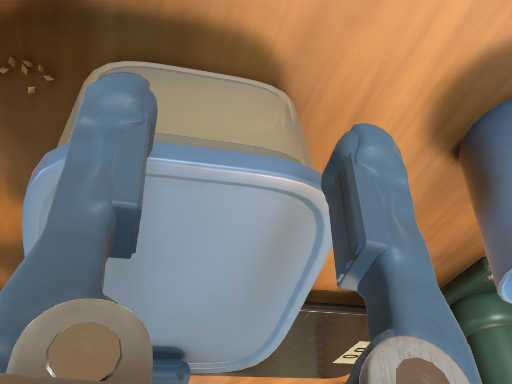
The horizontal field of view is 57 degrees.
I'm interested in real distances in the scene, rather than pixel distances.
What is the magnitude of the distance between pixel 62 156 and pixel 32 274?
81mm

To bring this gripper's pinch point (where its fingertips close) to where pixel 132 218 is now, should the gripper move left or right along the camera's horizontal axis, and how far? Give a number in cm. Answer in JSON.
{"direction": "left", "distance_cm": 2.0}

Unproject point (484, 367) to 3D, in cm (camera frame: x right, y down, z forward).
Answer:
(16.5, 12.6, 34.2)

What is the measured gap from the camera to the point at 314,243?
185 mm

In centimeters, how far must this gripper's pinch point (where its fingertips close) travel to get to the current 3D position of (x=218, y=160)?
3.2

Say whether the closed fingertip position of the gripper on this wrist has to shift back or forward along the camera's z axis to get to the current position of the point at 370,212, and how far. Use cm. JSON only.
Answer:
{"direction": "back", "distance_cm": 2.1}

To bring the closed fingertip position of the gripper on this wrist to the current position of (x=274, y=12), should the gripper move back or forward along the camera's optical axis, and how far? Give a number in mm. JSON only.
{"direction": "forward", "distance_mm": 52}

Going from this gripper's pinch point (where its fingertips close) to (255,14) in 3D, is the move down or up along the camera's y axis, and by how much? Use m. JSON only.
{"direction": "up", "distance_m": 0.052}

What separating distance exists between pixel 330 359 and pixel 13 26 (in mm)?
389

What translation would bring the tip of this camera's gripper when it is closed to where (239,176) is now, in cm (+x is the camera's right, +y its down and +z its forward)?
(-0.3, 0.9, 3.3)

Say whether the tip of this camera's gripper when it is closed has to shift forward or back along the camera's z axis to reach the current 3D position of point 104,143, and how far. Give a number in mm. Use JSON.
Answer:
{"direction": "back", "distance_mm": 28}

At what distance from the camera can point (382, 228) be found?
0.322 feet

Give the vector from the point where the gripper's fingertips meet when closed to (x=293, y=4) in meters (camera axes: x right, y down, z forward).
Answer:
(0.016, -0.054, 0.050)

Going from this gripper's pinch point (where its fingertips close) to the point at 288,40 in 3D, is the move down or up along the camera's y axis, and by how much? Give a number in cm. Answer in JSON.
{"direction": "up", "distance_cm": 4.5}

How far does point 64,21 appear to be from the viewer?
173 millimetres

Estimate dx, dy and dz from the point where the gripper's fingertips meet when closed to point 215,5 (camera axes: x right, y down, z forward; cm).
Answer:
(-1.2, -5.3, 4.9)

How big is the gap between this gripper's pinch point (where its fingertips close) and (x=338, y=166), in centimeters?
2.5

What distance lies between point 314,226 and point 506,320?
0.807 ft

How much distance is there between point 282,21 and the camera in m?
0.178

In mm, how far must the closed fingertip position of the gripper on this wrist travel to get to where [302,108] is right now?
98
